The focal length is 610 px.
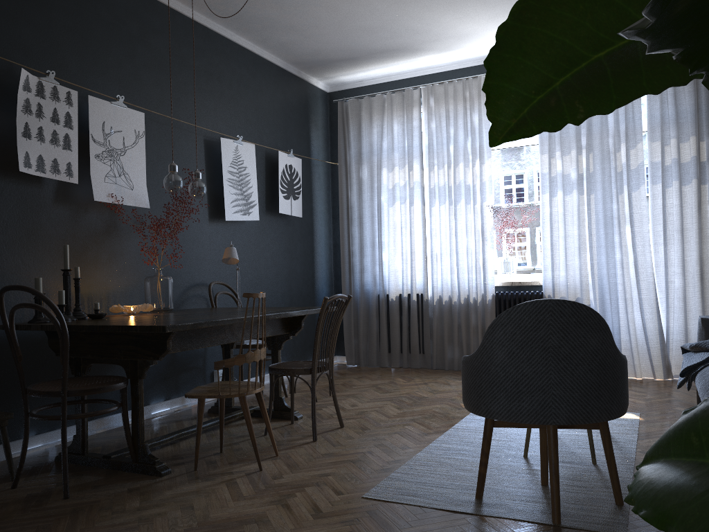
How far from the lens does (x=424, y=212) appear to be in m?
6.00

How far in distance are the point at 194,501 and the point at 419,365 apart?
3758 mm

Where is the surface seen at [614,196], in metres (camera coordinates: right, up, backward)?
(2.23, 0.68, -5.26)

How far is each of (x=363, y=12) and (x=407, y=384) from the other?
9.97ft

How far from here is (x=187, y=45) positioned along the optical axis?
4.68m

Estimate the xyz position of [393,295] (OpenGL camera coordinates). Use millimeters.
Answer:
(393, -197, -6172)

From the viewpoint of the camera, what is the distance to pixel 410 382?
209 inches

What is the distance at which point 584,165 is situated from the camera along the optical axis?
212 inches

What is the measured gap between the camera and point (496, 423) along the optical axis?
247cm

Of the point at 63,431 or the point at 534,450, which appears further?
the point at 534,450

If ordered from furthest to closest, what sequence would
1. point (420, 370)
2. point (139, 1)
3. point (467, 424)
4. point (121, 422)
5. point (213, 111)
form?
point (420, 370)
point (213, 111)
point (139, 1)
point (121, 422)
point (467, 424)

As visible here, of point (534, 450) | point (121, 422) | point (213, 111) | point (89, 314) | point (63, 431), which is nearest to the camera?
point (63, 431)

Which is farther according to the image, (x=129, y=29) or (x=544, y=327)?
(x=129, y=29)

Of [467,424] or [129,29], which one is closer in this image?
[467,424]

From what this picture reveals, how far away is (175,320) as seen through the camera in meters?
3.03

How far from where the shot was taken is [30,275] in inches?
136

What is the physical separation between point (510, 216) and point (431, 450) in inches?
135

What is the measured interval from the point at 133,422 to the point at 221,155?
252 centimetres

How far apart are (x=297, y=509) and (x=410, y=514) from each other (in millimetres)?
445

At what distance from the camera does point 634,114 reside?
17.0ft

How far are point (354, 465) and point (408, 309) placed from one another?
3.26 metres

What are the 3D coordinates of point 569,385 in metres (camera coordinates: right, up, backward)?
(0.77, -0.39, -2.19)

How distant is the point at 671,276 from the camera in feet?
16.6
